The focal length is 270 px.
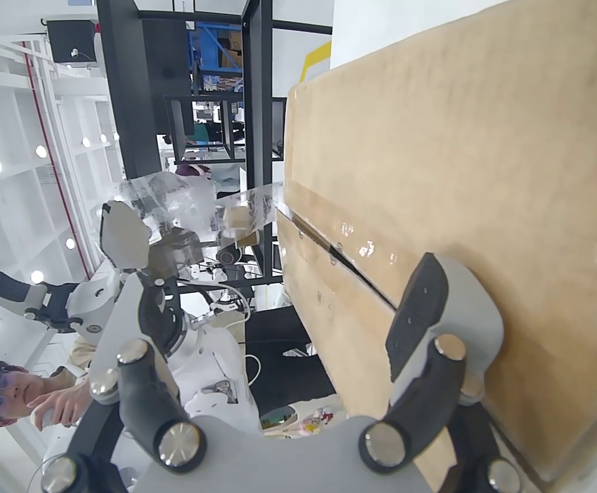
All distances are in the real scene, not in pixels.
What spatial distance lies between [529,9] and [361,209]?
0.10 metres

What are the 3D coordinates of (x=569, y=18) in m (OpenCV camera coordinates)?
(0.069, -0.058, 0.061)

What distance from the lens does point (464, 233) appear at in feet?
0.32

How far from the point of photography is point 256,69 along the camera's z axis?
70.9cm

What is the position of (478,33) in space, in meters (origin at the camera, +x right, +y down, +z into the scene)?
(0.061, -0.072, 0.087)

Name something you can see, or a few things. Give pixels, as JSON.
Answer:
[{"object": "peeled tape", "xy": [179, 199]}]

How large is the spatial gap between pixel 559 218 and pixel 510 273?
2.0 centimetres

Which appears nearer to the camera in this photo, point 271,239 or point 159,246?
point 159,246

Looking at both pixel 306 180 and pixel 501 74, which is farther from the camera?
pixel 306 180

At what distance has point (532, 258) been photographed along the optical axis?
0.08 m

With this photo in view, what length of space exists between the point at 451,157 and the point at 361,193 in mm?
61

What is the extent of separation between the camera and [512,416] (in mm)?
81

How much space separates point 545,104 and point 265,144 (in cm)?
67.3

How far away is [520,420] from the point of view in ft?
0.26

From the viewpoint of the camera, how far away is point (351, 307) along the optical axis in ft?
0.59

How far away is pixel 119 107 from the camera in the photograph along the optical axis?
1.951ft

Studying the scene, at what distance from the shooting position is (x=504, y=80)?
0.08 metres

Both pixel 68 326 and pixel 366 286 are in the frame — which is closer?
pixel 366 286
